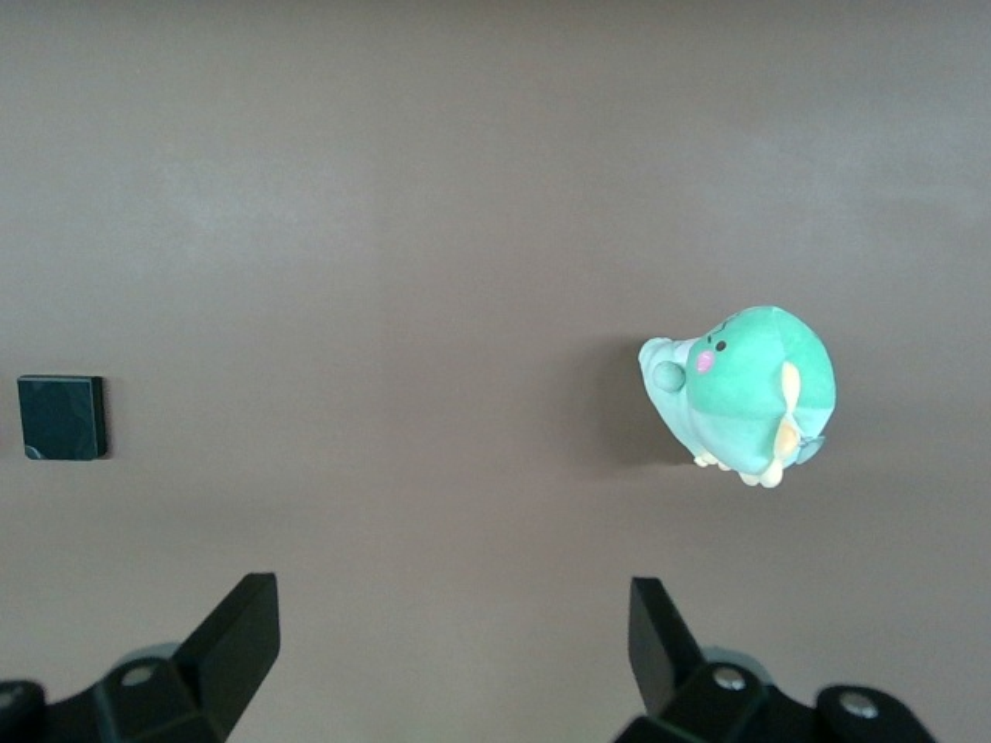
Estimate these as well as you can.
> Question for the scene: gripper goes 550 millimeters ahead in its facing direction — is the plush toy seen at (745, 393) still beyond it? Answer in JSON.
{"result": false}
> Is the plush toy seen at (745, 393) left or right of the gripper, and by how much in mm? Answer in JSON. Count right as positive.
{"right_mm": 186}
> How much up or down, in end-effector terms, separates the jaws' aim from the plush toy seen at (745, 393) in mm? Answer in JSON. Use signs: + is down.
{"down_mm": -16}
